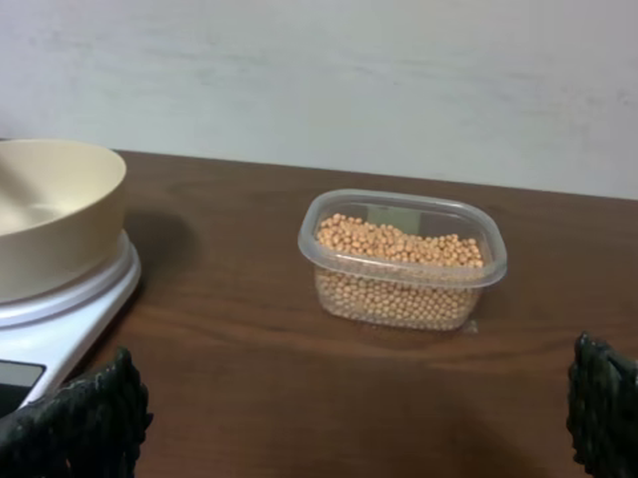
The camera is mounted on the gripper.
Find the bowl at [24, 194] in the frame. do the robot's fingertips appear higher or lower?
lower
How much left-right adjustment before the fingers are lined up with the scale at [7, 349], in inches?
8.6 in to the left
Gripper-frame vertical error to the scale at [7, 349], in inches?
4.3 in down
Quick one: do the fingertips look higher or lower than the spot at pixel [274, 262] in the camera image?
lower
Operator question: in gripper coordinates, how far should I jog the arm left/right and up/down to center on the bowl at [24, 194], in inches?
10.9 in to the left; 1.9 in down
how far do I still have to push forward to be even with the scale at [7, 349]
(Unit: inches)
~5.7 in
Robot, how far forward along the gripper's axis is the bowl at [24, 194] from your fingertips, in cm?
~27.3 cm
